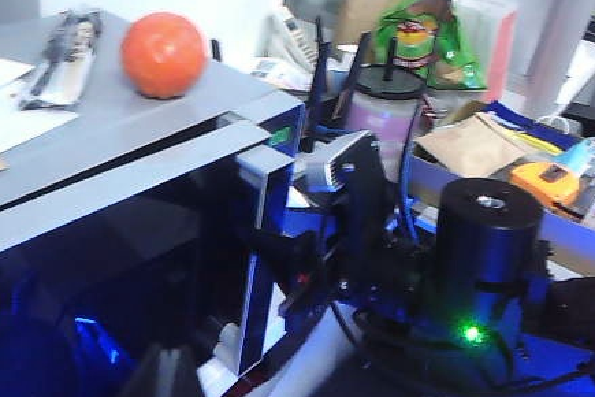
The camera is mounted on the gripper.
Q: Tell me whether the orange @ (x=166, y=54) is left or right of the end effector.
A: Left.
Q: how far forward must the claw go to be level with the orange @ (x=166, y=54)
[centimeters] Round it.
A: Around 41 centimeters.
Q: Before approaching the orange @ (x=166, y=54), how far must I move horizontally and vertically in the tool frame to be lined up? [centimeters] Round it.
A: 5 centimeters to the left, 13 centimeters down.
